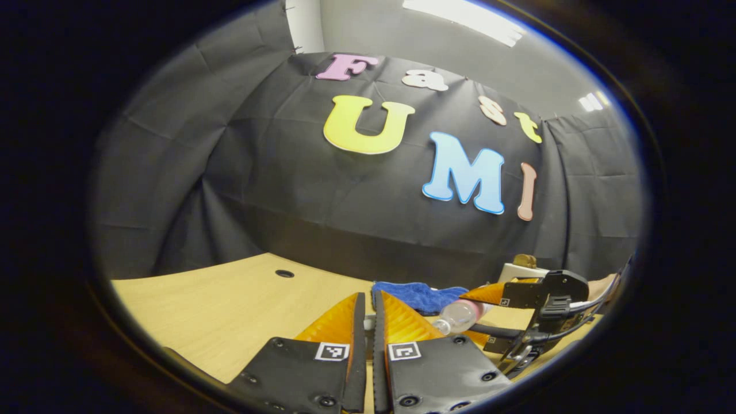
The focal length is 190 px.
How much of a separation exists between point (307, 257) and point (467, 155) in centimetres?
82.9

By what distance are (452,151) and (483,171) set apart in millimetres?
175

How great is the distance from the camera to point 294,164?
2.074 ft

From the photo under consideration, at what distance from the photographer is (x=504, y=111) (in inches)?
30.77

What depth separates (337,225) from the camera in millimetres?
628

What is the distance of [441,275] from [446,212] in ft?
0.923

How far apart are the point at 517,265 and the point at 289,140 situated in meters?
1.115

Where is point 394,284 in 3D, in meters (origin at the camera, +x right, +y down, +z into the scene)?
(0.093, 0.274, 0.560)

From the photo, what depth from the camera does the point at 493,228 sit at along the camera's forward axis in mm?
656

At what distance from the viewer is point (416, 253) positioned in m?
0.641

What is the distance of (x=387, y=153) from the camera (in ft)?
2.187

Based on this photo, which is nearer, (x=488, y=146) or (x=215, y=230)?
(x=215, y=230)

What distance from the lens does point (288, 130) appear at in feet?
2.106

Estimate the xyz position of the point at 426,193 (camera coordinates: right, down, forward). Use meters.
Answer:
(0.224, -0.078, 0.660)

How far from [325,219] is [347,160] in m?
0.254

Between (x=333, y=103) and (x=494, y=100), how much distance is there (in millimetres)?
1071

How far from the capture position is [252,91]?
628mm

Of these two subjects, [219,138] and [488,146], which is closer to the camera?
[219,138]

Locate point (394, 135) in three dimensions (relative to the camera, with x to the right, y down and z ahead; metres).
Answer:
(0.111, -0.347, 0.680)

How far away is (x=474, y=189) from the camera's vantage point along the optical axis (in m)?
0.683

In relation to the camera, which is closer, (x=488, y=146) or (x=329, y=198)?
(x=329, y=198)
